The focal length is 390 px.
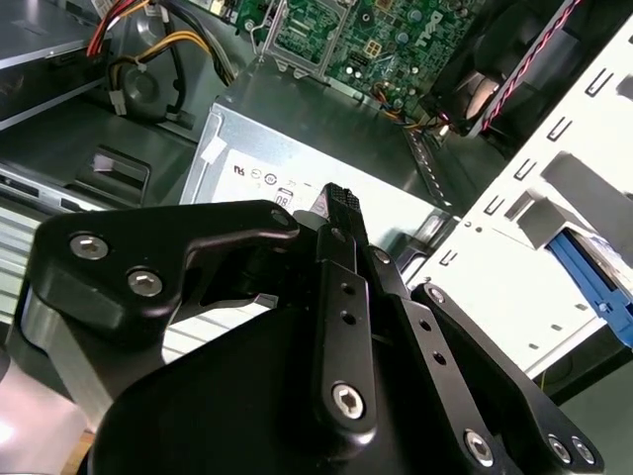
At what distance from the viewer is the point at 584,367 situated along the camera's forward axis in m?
1.713

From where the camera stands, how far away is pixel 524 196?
1.125 feet

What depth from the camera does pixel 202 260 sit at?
92 millimetres

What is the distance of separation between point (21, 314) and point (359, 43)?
0.941ft

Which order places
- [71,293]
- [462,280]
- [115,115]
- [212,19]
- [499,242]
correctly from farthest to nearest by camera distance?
[462,280], [499,242], [115,115], [212,19], [71,293]

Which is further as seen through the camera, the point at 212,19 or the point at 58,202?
the point at 212,19

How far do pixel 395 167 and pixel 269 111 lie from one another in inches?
3.18

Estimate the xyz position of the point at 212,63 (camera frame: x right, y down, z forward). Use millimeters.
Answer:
(-85, -141, 319)

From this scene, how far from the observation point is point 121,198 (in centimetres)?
22.1

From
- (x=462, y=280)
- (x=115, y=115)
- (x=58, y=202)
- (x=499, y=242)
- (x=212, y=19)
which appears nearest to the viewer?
(x=58, y=202)

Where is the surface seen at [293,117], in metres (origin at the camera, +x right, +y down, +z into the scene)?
(-0.013, -0.067, 0.222)

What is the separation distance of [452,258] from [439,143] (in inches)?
4.83

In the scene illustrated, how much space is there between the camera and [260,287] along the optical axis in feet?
0.362

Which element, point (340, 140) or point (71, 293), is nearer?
point (71, 293)

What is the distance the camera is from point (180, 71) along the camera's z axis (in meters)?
0.322

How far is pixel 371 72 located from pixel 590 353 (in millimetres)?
1886

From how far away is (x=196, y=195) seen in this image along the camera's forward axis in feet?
0.711

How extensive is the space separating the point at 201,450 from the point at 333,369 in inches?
0.96

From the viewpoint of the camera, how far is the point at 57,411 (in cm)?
38.4

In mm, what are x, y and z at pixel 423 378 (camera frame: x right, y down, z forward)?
(22, 28, 77)

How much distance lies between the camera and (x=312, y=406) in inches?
2.39

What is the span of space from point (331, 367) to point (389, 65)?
0.943 ft

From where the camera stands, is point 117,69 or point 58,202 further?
point 117,69
